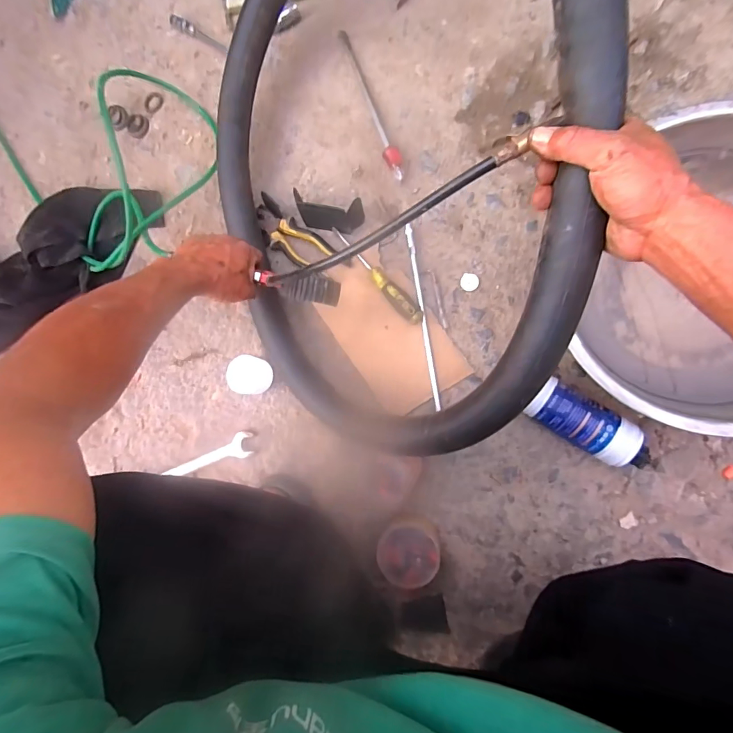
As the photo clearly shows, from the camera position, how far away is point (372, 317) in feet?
2.115

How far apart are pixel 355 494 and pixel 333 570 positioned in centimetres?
12.2

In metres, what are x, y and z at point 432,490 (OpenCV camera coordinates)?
(0.099, 0.185, 0.635)

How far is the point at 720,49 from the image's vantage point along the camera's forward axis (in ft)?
1.980

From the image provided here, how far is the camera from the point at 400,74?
0.666m

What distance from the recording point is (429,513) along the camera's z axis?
2.077 ft

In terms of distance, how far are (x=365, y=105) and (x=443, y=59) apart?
135 millimetres

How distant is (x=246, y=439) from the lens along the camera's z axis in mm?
684

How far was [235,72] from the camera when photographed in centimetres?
62.3

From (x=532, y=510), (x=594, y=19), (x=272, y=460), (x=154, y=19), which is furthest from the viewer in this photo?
(x=154, y=19)

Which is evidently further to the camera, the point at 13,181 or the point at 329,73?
the point at 13,181

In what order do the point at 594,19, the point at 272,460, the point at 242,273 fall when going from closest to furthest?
the point at 594,19, the point at 242,273, the point at 272,460

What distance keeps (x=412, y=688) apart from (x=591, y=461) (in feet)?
1.435

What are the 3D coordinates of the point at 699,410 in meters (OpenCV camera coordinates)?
(0.389, 0.051, 0.498)

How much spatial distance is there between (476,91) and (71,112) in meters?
0.739

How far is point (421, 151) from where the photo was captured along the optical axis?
2.134 feet

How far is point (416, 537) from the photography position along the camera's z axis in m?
0.631

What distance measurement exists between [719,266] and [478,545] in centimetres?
45.8

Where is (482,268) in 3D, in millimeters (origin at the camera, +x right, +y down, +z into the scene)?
(172, -146, 634)

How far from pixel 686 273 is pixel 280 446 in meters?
0.561

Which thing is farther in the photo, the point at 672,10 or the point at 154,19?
the point at 154,19

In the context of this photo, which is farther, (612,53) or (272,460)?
(272,460)

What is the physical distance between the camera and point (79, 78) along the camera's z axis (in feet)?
2.633
